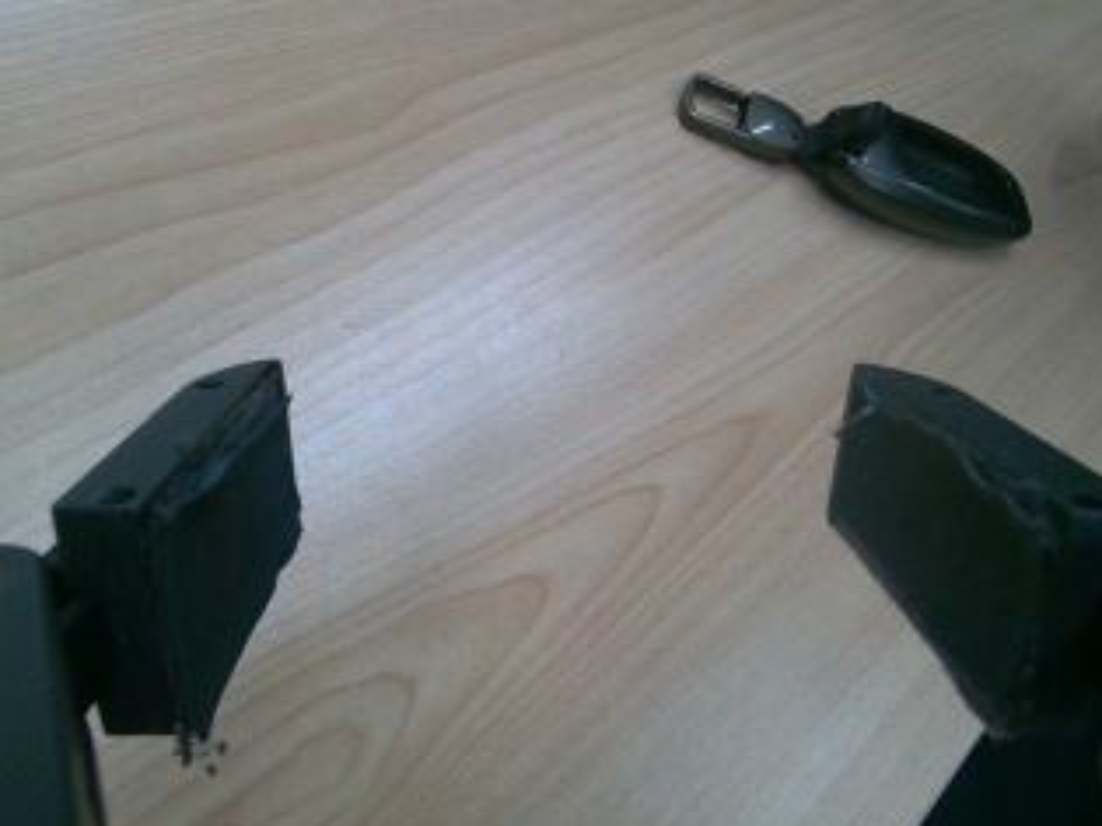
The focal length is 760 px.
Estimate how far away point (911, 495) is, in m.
0.088
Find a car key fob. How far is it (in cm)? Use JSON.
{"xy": [897, 166], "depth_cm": 24.7}
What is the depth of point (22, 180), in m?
0.167
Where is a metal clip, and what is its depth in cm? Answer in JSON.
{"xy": [767, 131], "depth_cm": 24.8}
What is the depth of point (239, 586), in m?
0.088
